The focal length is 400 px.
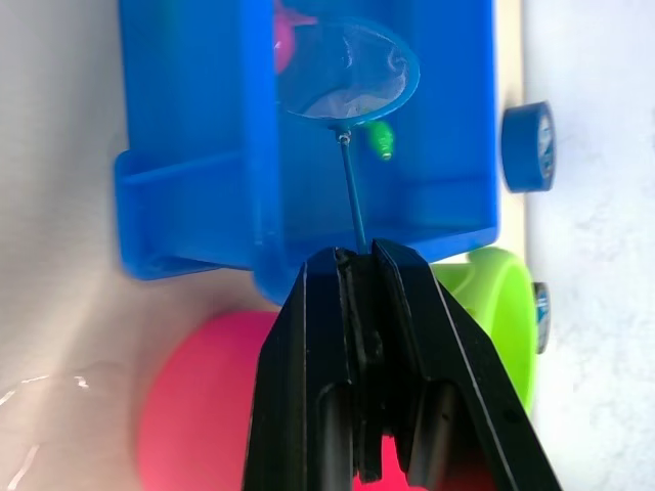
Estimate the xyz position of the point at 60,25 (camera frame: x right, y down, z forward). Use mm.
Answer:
(-91, -75, 135)

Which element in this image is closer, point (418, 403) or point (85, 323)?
point (418, 403)

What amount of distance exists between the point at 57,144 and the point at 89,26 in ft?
0.15

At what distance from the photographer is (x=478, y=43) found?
0.753 ft

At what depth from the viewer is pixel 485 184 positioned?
240 millimetres

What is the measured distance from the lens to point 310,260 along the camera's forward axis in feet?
0.27

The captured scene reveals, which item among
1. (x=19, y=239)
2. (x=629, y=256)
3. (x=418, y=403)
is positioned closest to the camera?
(x=418, y=403)

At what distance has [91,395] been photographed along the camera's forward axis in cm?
14.7

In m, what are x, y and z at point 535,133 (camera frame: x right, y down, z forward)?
(0.238, -0.125, 0.455)

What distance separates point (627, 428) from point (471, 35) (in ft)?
2.15

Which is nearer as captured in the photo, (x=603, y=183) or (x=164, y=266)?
(x=164, y=266)

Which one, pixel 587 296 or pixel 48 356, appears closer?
pixel 48 356

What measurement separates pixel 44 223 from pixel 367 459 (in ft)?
0.43

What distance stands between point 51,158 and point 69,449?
0.338 feet

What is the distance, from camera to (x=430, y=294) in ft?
0.23

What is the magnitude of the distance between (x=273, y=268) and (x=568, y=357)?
682 millimetres

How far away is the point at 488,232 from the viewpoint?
0.783 feet

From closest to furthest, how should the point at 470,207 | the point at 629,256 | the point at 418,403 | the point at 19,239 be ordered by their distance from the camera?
the point at 418,403 → the point at 19,239 → the point at 470,207 → the point at 629,256

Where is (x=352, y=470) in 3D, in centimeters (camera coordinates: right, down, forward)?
(0.4, 3.5, 6.1)

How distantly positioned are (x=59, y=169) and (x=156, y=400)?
0.10m

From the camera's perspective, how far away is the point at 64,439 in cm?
14.0

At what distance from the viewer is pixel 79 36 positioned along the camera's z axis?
0.14 meters

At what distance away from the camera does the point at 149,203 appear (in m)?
0.15
